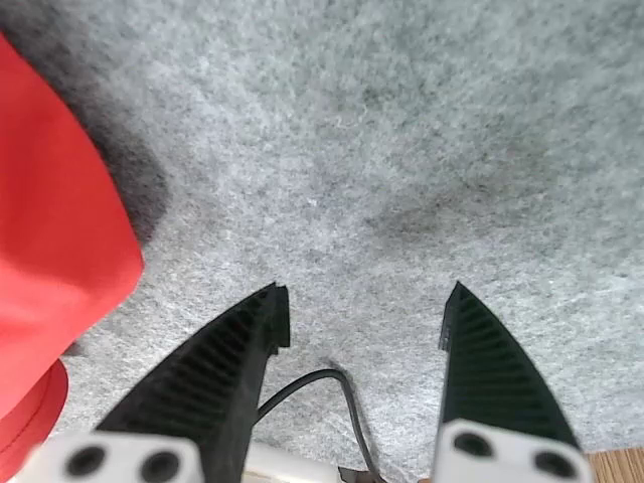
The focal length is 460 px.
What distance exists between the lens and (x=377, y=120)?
0.124 m

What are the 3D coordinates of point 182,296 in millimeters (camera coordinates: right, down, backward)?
(-51, 23, -175)

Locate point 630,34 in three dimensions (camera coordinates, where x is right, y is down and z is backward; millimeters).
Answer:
(71, -45, -102)

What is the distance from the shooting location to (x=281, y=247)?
0.503 ft

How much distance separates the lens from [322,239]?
15.0cm

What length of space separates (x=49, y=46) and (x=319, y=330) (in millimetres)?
126

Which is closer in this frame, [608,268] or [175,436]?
[175,436]

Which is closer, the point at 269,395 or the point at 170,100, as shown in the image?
the point at 170,100

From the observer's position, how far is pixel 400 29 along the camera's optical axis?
0.108 metres

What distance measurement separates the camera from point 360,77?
0.117 meters

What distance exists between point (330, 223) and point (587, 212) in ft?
0.250

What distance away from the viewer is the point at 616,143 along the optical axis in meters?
0.122

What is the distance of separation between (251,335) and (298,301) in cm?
5.8

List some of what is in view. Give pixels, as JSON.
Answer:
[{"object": "red shirt", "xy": [50, 242]}]

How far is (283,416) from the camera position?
23.2 centimetres

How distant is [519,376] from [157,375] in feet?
0.241

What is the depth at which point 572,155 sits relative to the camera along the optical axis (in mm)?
126

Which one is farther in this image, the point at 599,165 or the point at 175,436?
the point at 599,165
